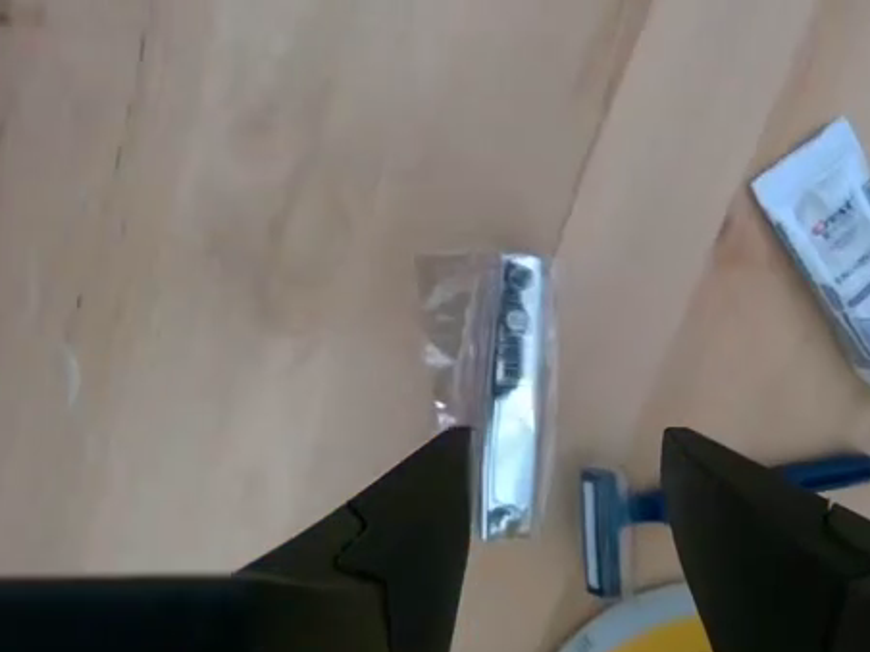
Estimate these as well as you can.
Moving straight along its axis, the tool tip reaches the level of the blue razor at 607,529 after six centimetres.
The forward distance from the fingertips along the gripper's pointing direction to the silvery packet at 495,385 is five centimetres.
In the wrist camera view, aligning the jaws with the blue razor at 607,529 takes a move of two centimetres to the right and six centimetres down.
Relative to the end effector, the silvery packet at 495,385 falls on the left.
